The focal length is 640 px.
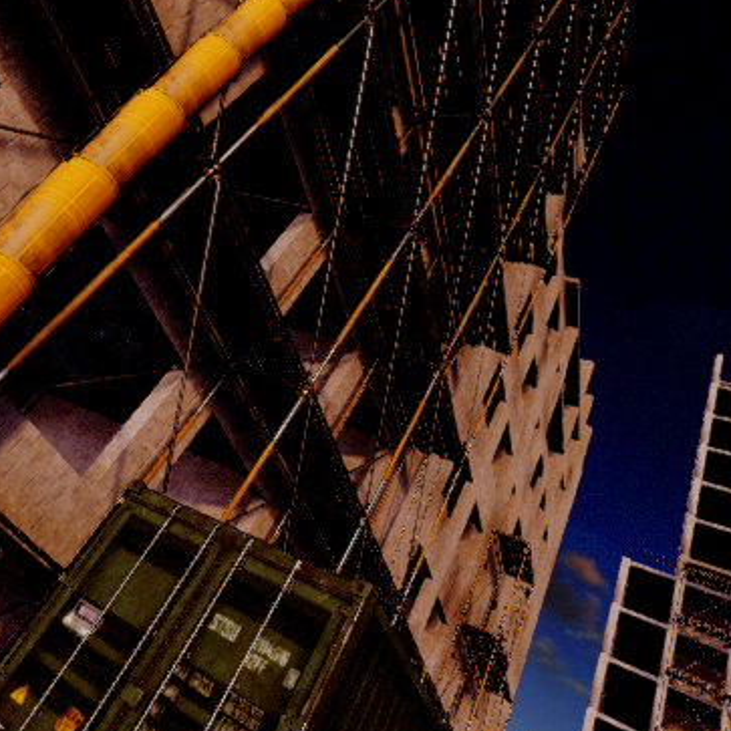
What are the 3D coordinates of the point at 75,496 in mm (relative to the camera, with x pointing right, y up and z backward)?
(-3887, -1699, -8620)

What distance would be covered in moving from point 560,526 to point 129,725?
47.0 m

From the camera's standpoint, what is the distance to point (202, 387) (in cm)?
1037

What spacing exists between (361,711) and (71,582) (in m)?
2.45

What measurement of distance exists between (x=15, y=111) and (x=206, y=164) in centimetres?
214

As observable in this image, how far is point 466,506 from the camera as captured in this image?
84.3 feet

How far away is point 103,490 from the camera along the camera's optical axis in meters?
9.04

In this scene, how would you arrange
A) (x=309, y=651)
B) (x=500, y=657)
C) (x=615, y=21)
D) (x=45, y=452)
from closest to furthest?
(x=309, y=651) → (x=45, y=452) → (x=615, y=21) → (x=500, y=657)

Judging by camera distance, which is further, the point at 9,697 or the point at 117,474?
the point at 117,474

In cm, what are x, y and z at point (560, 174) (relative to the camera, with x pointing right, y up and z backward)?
(713, 714, -2358)

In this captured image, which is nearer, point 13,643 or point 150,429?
point 13,643

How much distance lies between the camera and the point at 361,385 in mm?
14981

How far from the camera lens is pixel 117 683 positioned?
475 centimetres

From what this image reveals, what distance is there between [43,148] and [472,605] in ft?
86.6

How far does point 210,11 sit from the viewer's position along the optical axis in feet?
27.8

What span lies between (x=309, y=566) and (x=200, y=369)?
5.90m

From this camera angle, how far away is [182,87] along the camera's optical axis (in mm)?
5032

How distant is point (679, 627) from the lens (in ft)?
192

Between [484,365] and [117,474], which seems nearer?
[117,474]

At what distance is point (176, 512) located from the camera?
5.50 meters

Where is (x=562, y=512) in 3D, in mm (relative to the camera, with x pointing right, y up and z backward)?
(13465, -9768, -47849)

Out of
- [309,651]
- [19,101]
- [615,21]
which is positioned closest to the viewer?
[309,651]

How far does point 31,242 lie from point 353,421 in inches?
596
